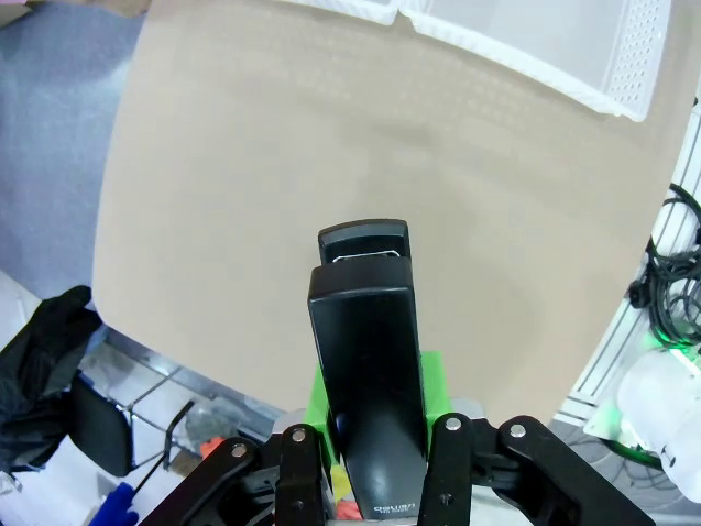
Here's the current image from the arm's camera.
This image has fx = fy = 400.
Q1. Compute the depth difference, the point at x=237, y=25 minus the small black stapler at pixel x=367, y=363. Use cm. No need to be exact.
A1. That's about 24cm.

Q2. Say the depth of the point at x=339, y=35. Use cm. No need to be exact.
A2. Maybe 33cm.

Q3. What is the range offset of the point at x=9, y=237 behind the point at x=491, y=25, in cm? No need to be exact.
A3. Depth difference is 131cm.

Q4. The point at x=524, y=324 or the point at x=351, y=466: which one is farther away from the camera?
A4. The point at x=524, y=324 is the farther one.

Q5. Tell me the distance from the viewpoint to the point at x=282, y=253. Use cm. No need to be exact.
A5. Close to 40cm.

